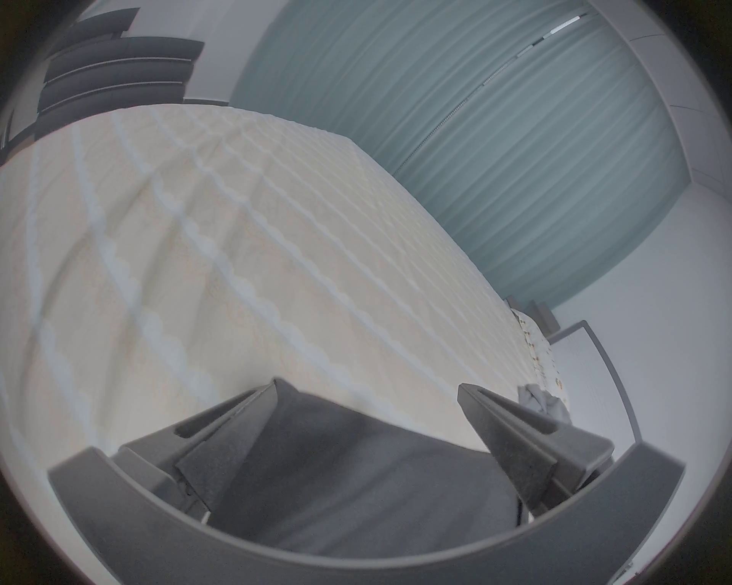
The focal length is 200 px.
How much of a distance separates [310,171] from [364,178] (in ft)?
0.89

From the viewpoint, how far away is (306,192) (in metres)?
0.30

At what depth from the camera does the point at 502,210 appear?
1.13m

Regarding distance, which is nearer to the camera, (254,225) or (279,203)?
(254,225)

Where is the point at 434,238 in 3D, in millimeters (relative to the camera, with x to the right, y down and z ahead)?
(256, -200, 698)

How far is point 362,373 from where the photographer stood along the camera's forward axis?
7.30 inches

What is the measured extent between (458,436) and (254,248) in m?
0.34

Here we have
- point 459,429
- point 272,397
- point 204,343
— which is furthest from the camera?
point 459,429

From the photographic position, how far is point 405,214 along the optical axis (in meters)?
0.62

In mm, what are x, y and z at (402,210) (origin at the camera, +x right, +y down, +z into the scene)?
(125, -274, 627)

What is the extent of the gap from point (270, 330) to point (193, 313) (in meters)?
0.06

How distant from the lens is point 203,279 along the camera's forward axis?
132 mm

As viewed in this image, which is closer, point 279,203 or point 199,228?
point 199,228

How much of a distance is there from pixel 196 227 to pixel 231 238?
37 millimetres

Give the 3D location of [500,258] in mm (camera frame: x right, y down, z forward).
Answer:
(1023, -263, 1307)

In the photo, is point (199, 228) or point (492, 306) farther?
point (492, 306)

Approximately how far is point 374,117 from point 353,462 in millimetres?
1590

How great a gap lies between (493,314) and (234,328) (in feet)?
2.77

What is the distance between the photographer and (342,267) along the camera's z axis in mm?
257

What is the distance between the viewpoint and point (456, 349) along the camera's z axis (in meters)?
0.34

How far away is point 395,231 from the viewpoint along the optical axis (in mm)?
467

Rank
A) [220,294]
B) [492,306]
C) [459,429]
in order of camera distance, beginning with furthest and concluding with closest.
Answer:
[492,306]
[459,429]
[220,294]

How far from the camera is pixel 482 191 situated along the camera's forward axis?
3.634 feet
